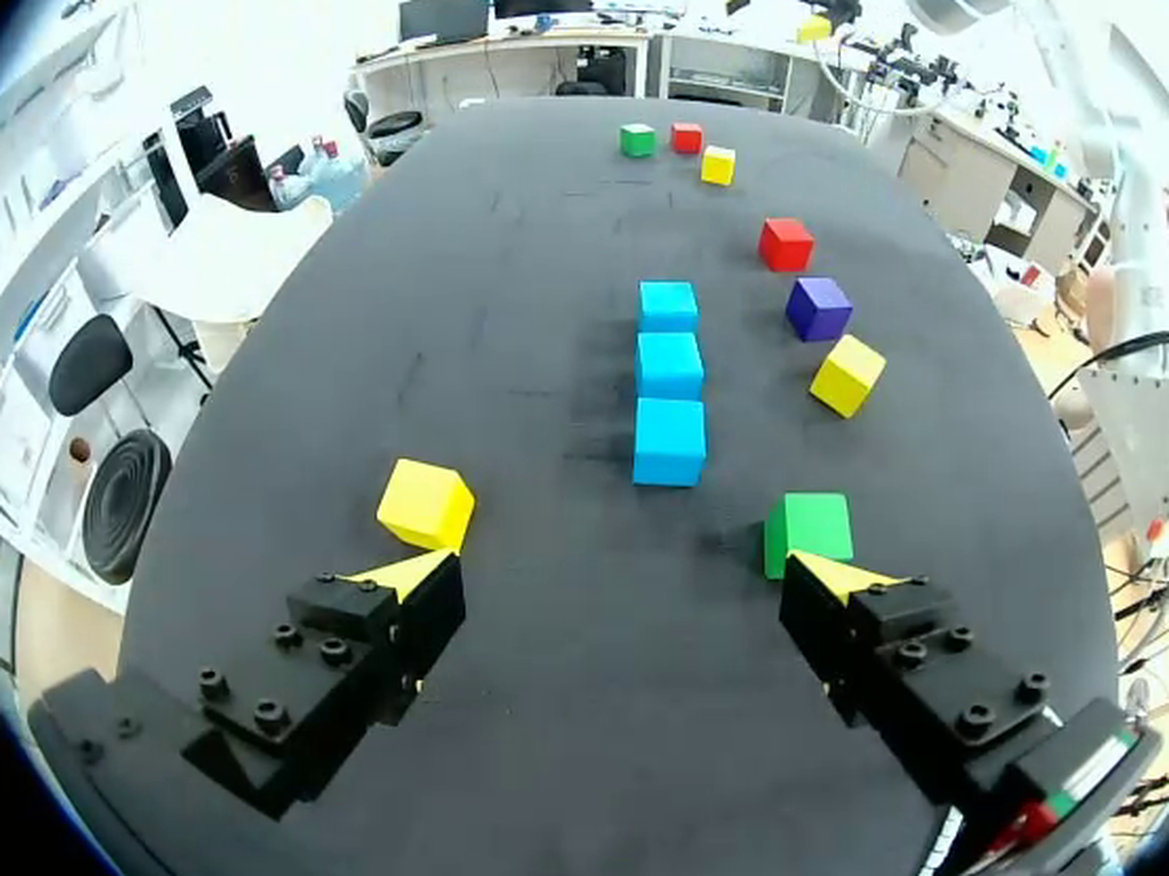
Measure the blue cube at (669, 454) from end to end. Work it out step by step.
Physical span ≈ 4.0 cm
Opposite edges: (667, 486), (673, 400)
Span in pixels = √((673 - 667)² + (486 - 400)²) = 86 px
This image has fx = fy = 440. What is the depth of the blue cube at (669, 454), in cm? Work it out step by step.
Distance = focal length · physical span / span in pixels = 440 · 4.0 / 86 = 20.5 cm
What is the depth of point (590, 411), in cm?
23.7
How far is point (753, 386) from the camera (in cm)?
25.1
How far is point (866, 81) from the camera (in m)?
1.76
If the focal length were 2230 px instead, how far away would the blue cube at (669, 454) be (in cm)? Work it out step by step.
Distance = focal length · physical span / span in pixels = 2230 · 4.0 / 86 = 103.7 cm
